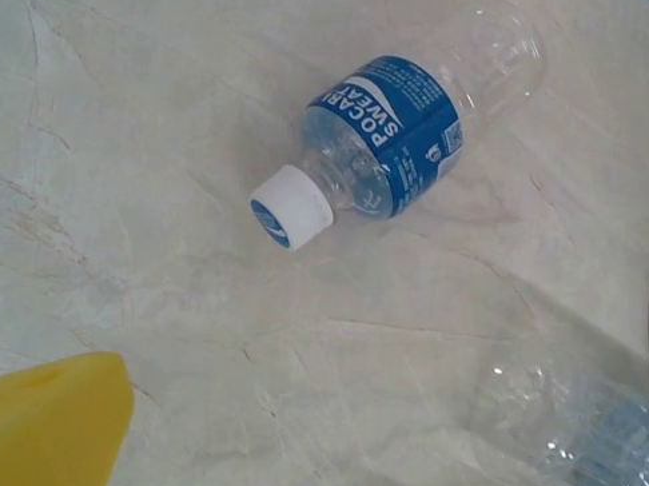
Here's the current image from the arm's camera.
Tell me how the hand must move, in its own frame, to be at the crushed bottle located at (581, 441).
104 millimeters right, 175 millimeters down and 122 millimeters forward
